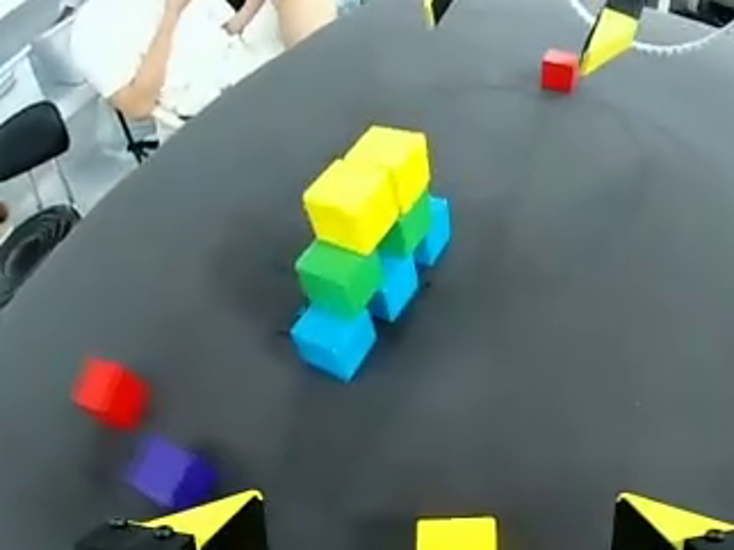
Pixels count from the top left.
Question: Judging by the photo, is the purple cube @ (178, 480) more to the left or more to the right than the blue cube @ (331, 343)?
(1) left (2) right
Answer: (1)

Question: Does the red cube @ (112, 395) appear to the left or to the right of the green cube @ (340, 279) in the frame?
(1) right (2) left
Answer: (2)

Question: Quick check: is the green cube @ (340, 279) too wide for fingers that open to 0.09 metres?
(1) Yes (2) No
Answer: (2)

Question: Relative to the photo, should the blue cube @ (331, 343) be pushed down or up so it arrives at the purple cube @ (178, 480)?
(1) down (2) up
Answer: (1)

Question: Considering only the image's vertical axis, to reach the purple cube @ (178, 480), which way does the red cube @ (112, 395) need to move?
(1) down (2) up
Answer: (1)

